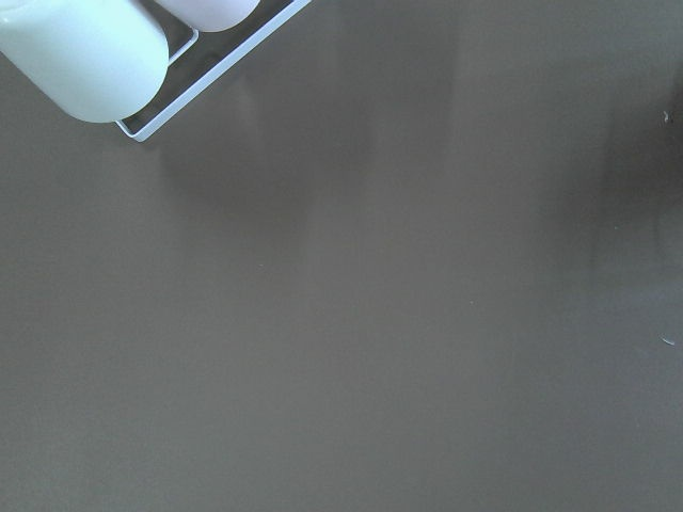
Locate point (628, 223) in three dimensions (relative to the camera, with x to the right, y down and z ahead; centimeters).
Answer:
(20.9, -2.6, 36.3)

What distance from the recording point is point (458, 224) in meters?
0.366

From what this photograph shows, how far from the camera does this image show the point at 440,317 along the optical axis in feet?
1.200

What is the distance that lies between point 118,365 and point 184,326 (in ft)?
0.187

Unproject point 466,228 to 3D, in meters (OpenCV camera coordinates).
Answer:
(0.092, -0.022, 0.366)

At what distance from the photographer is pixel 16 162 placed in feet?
1.229

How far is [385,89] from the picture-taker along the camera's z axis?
368 millimetres

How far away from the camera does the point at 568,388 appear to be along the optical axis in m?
0.363

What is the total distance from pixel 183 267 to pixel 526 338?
26.0cm

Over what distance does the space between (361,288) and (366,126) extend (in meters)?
0.120

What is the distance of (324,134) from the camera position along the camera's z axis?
0.369 m

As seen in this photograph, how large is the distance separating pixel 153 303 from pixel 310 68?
211mm

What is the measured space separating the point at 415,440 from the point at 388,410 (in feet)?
0.096

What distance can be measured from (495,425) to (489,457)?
0.079 feet

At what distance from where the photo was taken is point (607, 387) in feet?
1.189

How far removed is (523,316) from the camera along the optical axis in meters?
0.364

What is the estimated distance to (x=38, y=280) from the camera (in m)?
0.374

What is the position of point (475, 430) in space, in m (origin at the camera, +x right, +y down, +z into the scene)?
(0.098, 0.126, 0.364)
